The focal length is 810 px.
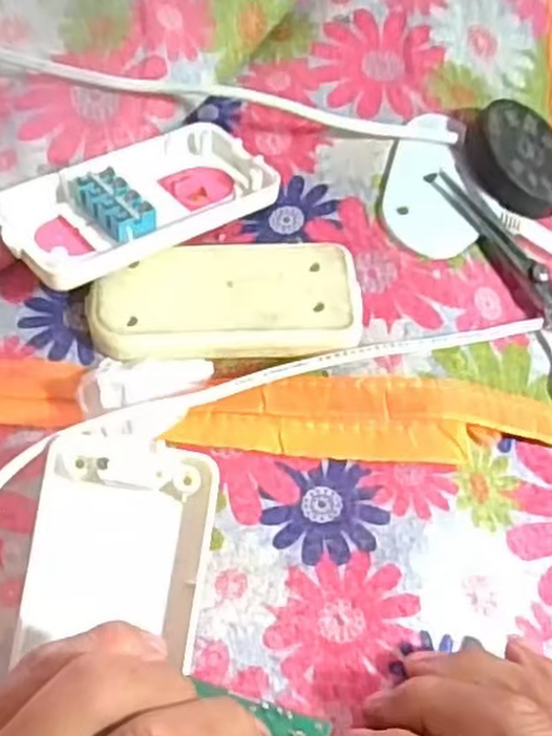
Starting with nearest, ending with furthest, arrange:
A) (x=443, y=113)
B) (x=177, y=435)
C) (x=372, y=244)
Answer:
(x=177, y=435), (x=372, y=244), (x=443, y=113)

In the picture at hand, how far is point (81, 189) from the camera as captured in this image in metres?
0.377

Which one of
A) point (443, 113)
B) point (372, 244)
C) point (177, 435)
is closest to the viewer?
point (177, 435)

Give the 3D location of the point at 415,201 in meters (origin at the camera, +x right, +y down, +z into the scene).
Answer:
(0.063, -0.074, 0.401)

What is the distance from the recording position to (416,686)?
0.832 feet

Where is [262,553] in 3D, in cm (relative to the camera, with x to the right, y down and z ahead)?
(-0.5, 7.3, 31.3)

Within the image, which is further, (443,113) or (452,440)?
(443,113)

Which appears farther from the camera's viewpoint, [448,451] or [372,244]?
[372,244]

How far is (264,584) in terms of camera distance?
0.305m

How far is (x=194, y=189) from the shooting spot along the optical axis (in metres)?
0.402

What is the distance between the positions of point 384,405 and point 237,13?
22.0cm

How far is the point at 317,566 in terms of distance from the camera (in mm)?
309

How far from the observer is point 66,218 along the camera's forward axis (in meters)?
0.376

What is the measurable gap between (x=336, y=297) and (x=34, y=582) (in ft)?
0.575

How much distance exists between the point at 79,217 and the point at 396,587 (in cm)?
21.3

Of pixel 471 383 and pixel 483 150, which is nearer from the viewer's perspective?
pixel 471 383

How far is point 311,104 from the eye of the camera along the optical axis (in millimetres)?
439

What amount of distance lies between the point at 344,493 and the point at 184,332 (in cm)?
9.5

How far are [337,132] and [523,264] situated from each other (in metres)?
0.112

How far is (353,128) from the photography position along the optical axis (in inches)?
16.87

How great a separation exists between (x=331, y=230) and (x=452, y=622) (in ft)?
0.625

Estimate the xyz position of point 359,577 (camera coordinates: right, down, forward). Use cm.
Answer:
(3.2, 8.0, 30.5)

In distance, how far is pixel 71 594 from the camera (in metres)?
0.270
